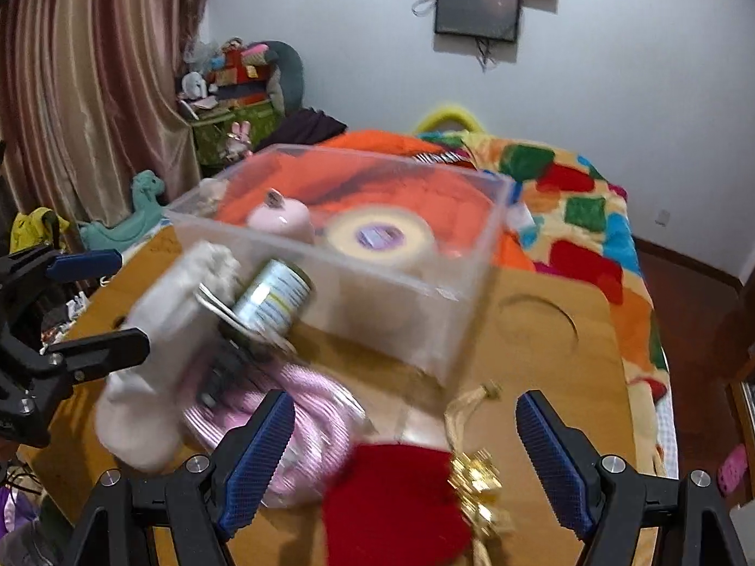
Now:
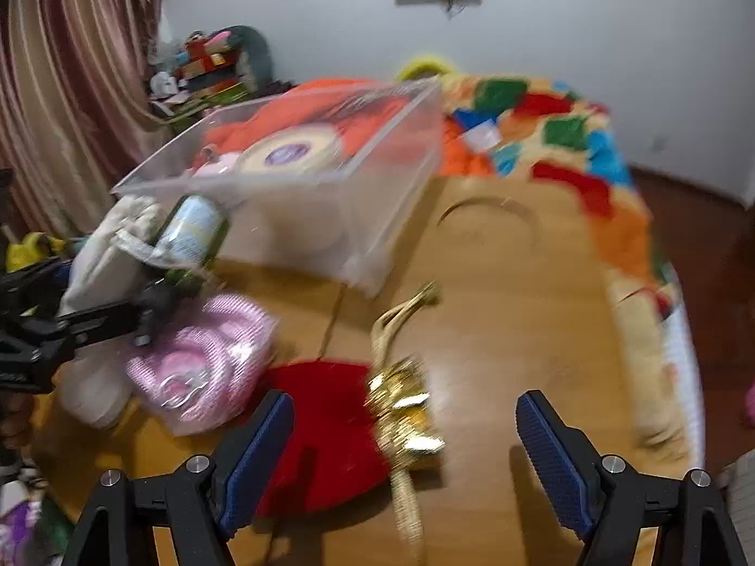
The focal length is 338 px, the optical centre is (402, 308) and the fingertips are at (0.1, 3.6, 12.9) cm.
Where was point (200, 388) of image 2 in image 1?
[290, 462]
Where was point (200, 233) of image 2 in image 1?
[286, 304]
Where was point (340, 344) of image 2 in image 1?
[414, 426]
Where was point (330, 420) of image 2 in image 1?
[419, 498]
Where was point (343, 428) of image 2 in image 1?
[429, 505]
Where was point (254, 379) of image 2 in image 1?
[346, 459]
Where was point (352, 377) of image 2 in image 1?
[438, 462]
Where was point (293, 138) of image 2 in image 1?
[378, 217]
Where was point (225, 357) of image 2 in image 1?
[315, 435]
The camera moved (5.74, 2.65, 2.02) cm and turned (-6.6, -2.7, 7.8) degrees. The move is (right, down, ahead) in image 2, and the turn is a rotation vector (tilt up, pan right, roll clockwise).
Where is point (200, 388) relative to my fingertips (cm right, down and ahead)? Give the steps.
Same point in image 1: (290, 462)
Lens distortion: too large to triangulate
Depth by eye ≈ 13.2 cm
Right of the camera ≈ -9.3 cm
Down from the camera ≈ 3.7 cm
Offset = (right, down, depth) - fingertips = (-9.3, 3.7, 13.2) - (0.1, 3.6, 12.9) = (-9.4, 0.1, 0.3) cm
Between the fingers? no
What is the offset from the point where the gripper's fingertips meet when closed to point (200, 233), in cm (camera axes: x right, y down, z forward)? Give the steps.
Same point in image 1: (286, 304)
Lens distortion: too large to triangulate
Depth by eye ≈ 16.2 cm
Right of the camera ≈ -11.4 cm
Down from the camera ≈ -4.3 cm
Offset = (right, down, depth) - fingertips = (-11.4, -4.3, 16.2) - (0.1, 3.6, 12.9) = (-11.5, -7.9, 3.3) cm
Between the fingers? no
